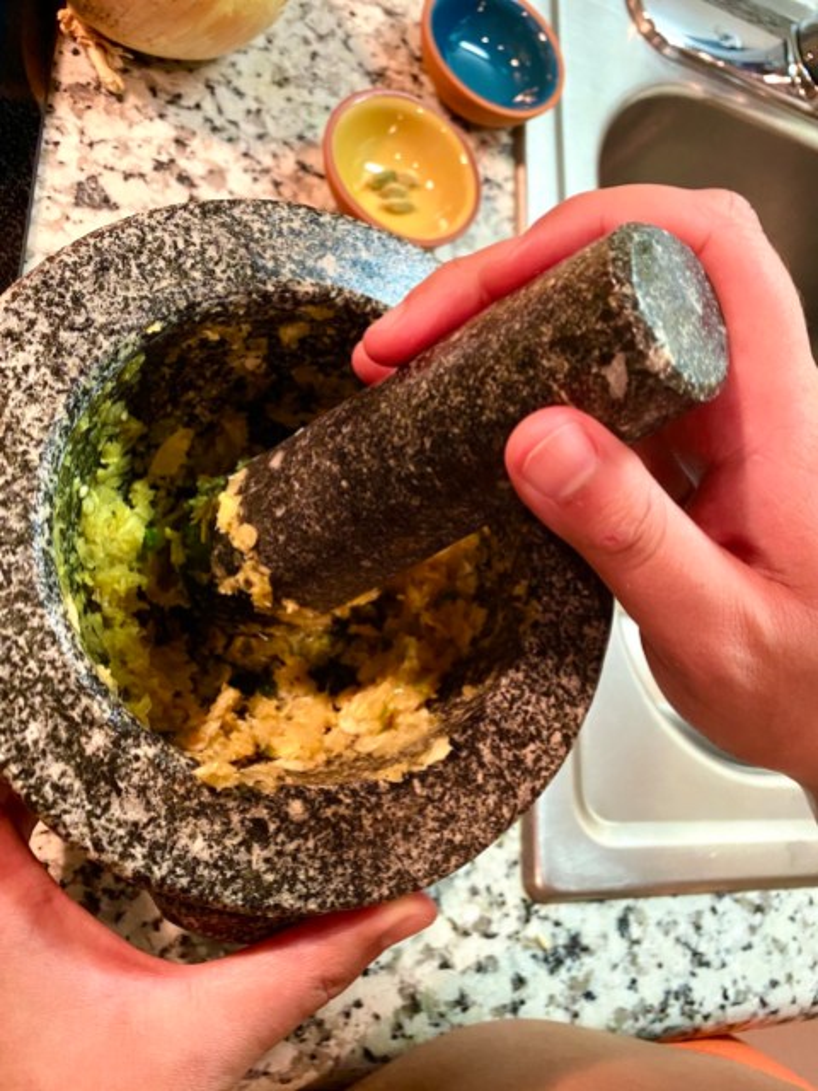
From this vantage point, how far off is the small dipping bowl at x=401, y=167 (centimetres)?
The distance between the lens and the small dipping bowl at x=401, y=167 is 56.9 cm.
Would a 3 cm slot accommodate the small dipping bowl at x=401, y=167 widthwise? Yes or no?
no
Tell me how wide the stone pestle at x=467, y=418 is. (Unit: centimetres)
Edge to edge, the stone pestle at x=467, y=418 spans 4.0 cm.
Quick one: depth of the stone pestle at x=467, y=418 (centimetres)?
The range from the camera to the stone pestle at x=467, y=418 is 36.4 cm.
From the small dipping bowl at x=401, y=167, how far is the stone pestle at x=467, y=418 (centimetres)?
The 3D distance between the small dipping bowl at x=401, y=167 and the stone pestle at x=467, y=418 comes to 23.2 cm.
